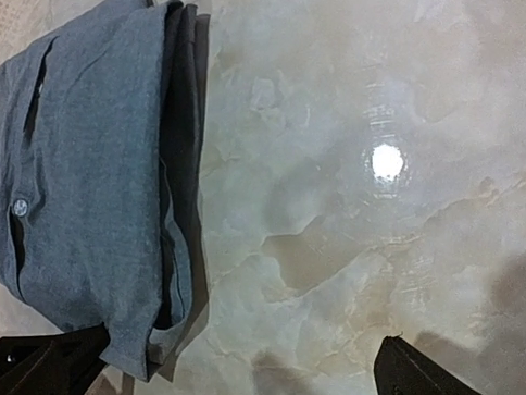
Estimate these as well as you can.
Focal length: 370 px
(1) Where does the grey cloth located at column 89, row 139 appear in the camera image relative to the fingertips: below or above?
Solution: above
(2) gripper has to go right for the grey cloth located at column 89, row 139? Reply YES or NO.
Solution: NO
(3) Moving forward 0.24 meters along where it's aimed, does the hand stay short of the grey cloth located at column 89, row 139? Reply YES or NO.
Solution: NO
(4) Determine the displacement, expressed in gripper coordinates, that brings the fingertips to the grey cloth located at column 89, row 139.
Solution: 0.072 meters left; 0.023 meters up; 0.125 meters forward
